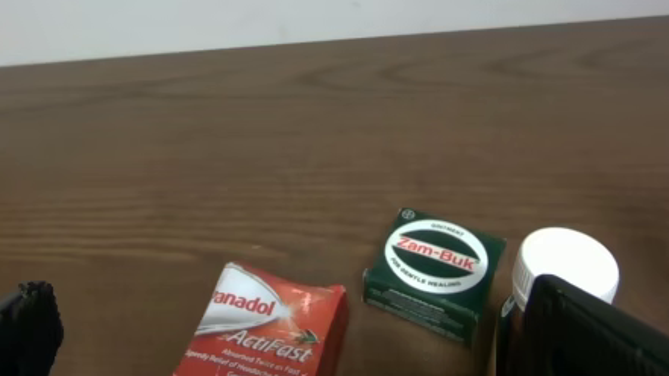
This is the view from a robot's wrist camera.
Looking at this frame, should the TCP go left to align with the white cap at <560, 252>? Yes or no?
no
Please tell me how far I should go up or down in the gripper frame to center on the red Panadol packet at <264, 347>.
0.120 meters down
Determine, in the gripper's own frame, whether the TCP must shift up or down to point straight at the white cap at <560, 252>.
down
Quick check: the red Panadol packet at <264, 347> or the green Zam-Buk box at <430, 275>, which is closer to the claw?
the red Panadol packet
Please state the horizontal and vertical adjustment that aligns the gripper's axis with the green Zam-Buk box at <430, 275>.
0.083 meters right; 0.116 meters down
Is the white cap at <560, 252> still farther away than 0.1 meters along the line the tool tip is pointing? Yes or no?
no
